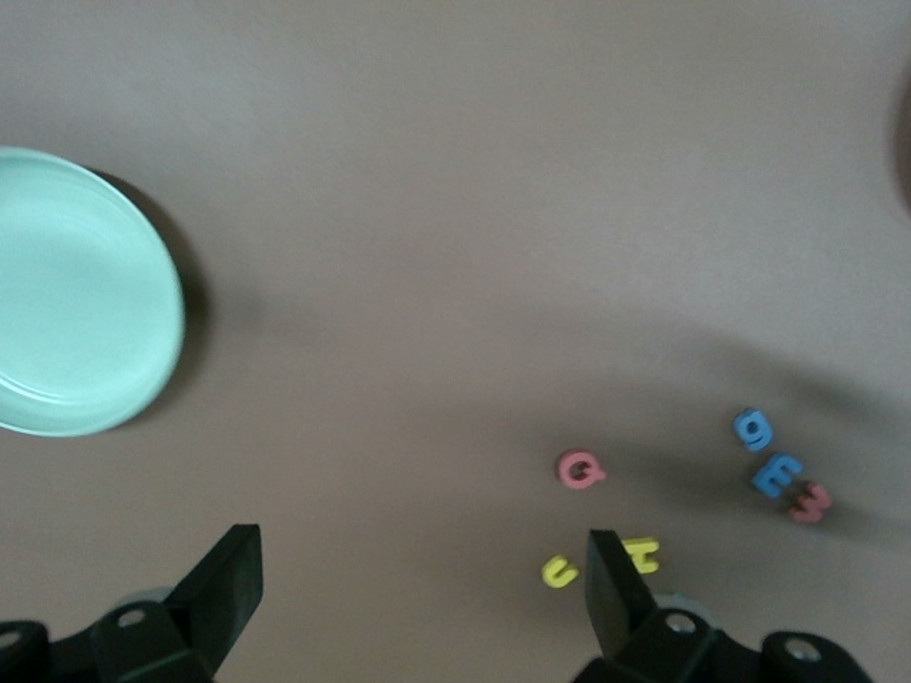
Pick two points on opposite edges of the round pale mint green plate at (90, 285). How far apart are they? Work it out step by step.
Physical span ~ 18.3 cm
Edges: (91, 174), (91, 431)
Apparent span = 431 - 174 = 257 px
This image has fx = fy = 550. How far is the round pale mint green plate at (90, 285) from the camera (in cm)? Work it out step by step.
Depth = focal length * physical span / apparent span = 550 * 18.3 / 257 = 39.2 cm
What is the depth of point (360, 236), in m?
0.405
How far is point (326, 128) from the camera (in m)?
0.387
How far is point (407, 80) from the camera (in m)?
0.382
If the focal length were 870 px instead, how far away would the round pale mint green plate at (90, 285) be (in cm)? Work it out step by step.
Depth = focal length * physical span / apparent span = 870 * 18.3 / 257 = 61.9 cm
